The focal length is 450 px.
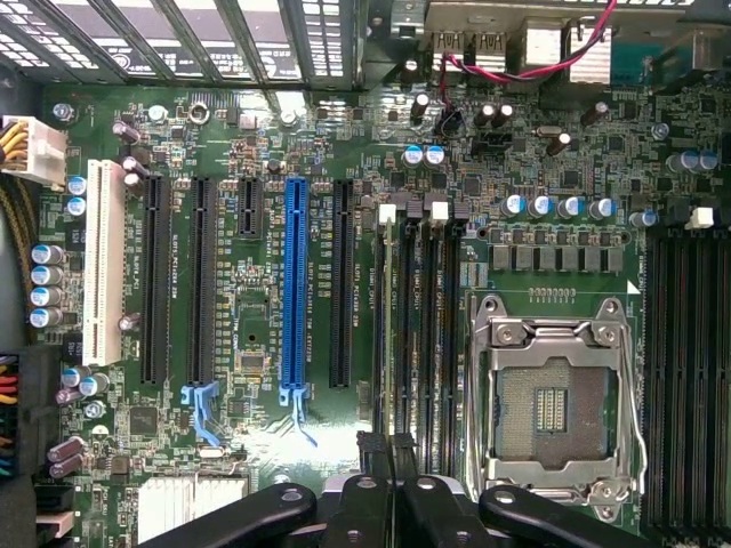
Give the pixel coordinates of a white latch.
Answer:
[386, 212]

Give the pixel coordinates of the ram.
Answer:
[388, 331]

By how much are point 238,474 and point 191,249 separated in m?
0.103

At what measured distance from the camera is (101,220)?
0.188 meters

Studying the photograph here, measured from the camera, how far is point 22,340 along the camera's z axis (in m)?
0.195

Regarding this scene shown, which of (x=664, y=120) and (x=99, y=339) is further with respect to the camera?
(x=664, y=120)

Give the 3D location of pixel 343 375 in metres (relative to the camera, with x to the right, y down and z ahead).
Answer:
(-0.009, 0.043, 0.201)

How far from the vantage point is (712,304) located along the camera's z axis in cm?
20.7

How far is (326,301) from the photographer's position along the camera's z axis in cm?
20.3

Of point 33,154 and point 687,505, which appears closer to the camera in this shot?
point 33,154

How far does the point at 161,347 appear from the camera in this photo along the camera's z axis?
0.649ft

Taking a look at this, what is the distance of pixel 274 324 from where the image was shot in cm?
20.2

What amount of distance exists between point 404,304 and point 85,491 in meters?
0.166

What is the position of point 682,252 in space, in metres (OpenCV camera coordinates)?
(0.147, -0.012, 0.205)

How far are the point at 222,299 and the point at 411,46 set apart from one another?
13.8cm

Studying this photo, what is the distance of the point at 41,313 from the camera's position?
0.192 m

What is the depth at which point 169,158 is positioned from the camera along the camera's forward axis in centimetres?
20.2

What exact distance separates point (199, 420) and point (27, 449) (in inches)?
2.64

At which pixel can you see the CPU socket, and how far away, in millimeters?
(554, 400), 203 millimeters
